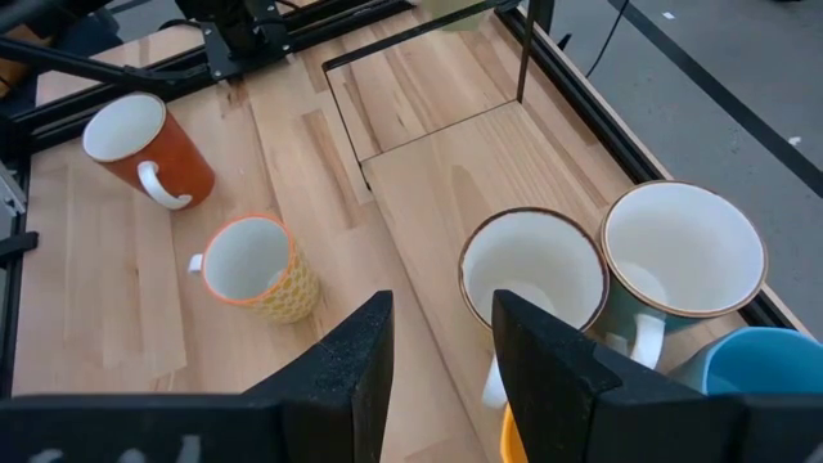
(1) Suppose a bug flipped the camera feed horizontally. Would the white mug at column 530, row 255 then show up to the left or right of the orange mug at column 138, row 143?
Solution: left
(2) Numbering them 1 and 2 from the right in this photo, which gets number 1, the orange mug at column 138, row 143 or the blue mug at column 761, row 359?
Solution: the blue mug
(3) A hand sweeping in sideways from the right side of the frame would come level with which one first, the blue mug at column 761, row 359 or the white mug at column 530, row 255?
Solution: the blue mug
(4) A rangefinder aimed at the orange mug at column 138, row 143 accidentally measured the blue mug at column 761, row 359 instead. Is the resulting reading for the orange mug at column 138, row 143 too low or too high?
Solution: too low
